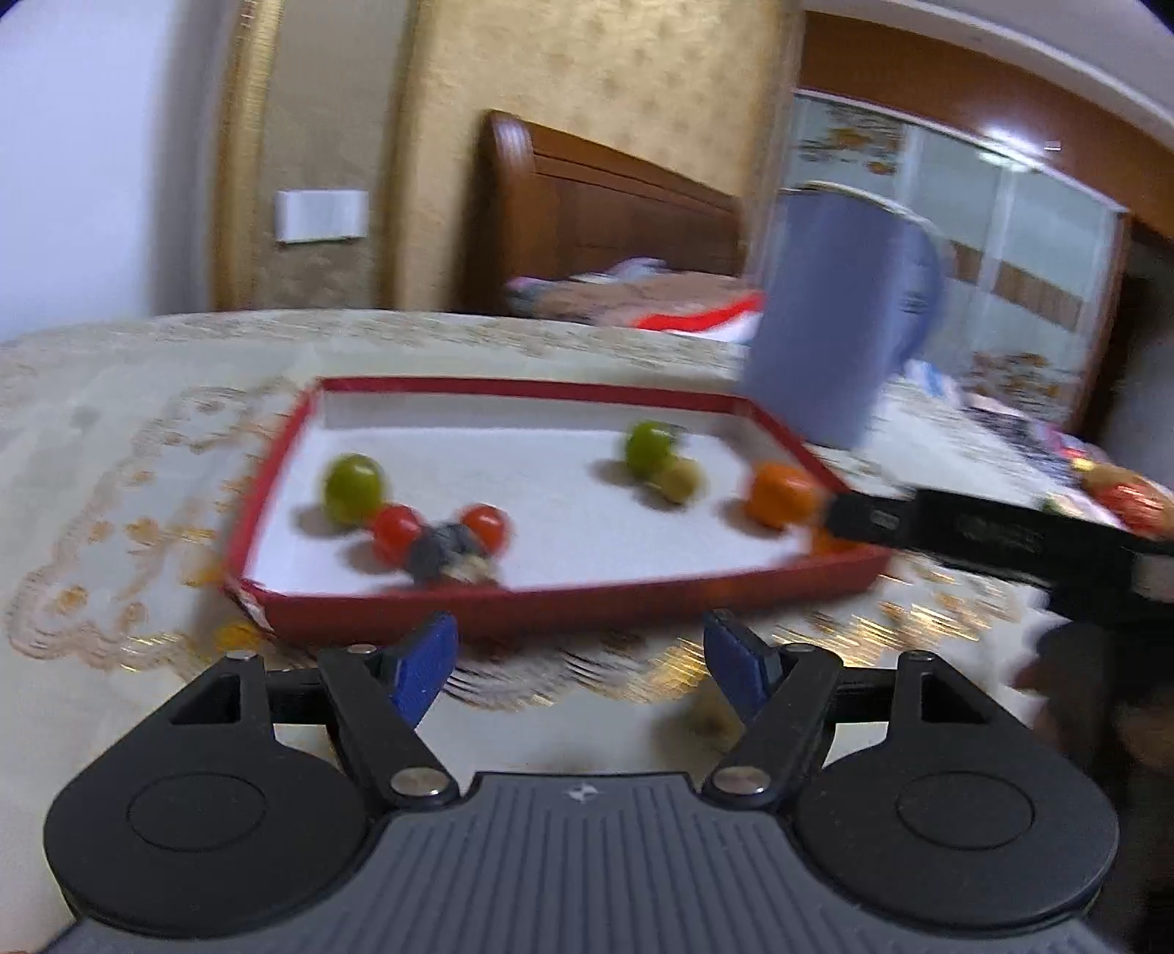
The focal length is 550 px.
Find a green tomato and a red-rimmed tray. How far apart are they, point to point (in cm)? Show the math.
Green tomato: at (354, 489), depth ≈ 24.1 cm
Red-rimmed tray: at (558, 599), depth ≈ 20.2 cm
Gap across the image ≈ 10.5 cm
Depth gap = 24.1 - 20.2 = 3.9 cm
Distance = √(gap across the image² + depth gap²) = √(10.5² + 3.9²) = 11.2 cm
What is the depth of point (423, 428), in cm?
35.1
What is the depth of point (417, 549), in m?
0.208
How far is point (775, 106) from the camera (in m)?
2.372
